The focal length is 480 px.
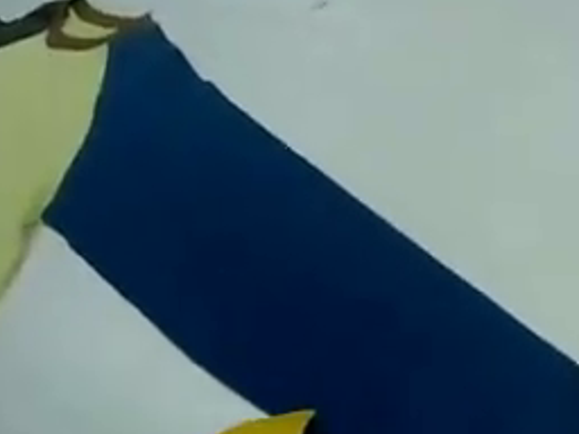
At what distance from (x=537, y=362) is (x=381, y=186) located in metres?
0.12

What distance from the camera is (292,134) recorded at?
0.949 feet

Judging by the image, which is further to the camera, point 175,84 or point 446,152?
point 175,84

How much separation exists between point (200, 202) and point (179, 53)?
0.15 m

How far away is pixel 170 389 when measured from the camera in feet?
0.63

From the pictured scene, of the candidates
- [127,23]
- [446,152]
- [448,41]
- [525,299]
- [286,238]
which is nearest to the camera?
[525,299]

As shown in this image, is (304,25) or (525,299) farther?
(304,25)

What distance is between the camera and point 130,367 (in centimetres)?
20.1

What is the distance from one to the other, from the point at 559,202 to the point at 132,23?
0.38m

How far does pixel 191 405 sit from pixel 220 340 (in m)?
0.03

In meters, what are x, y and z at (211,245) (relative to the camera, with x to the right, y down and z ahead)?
(-0.039, 0.014, 0.237)

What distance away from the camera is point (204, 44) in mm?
372

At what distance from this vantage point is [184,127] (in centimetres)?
29.7

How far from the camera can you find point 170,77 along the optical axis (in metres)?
0.33

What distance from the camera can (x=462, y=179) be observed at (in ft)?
0.84

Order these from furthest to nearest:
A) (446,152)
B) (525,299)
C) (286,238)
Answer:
1. (446,152)
2. (286,238)
3. (525,299)

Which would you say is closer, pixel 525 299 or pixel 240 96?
pixel 525 299

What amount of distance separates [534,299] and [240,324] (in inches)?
5.37

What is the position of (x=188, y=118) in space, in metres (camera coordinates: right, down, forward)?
(-0.068, -0.061, 0.303)

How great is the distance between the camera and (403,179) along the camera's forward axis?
0.26 m

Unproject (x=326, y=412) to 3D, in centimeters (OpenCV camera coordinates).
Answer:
(1.1, 7.7, 17.9)

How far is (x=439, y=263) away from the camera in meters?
0.22

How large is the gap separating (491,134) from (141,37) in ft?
0.97
